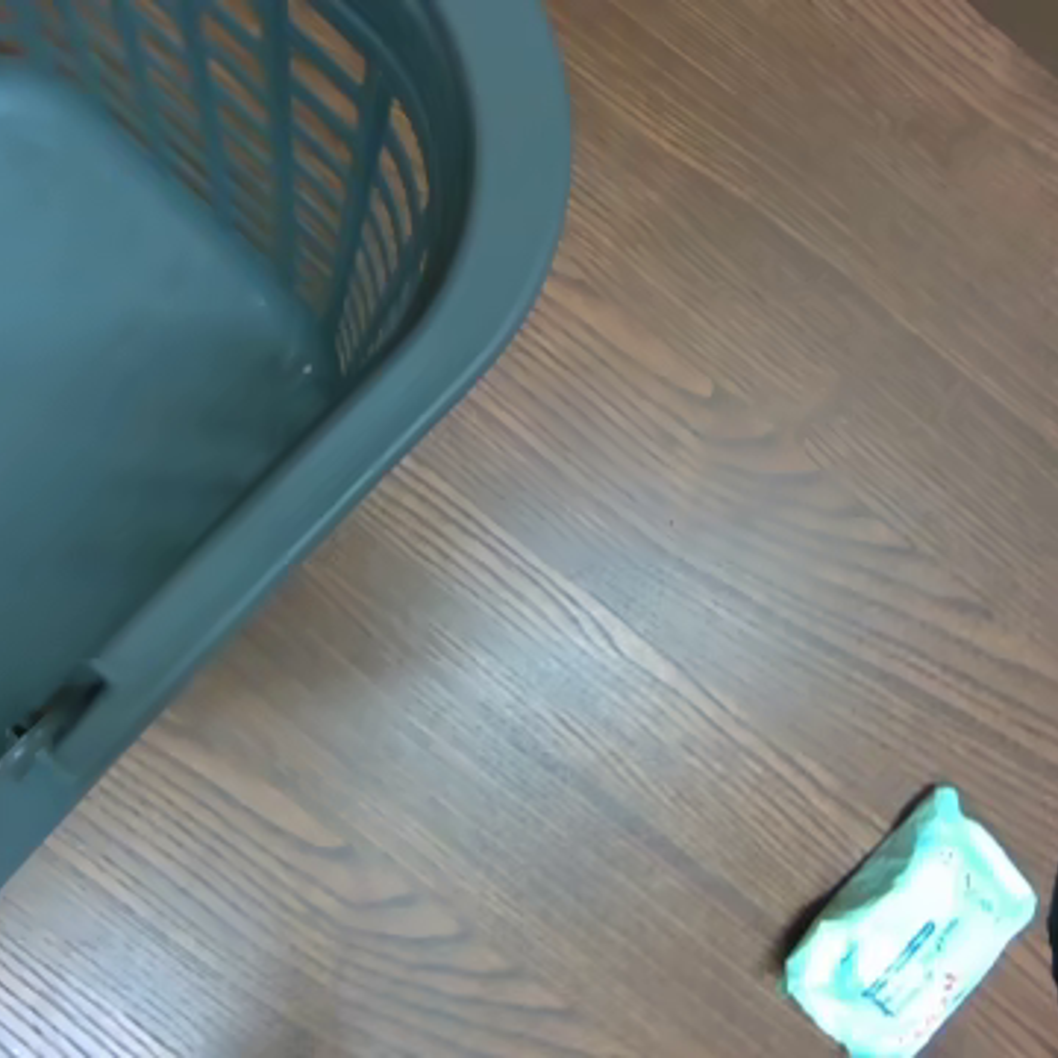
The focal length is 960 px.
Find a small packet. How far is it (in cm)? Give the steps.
Position in the image: (909, 936)
Edges: (853, 878), (974, 985)
Span in pixels = sqrt((974 - 853)**2 + (985 - 878)**2) = 162 px
Real span ~ 7.4 cm
Distance from the camera = focal length * real span / span in pixels = 960 * 7.4 / 162 = 43.9 cm
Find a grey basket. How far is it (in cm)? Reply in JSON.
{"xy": [36, 277], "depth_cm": 43.9}
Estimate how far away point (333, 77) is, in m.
0.24
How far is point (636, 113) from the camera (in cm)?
48.2
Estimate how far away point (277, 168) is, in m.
0.32
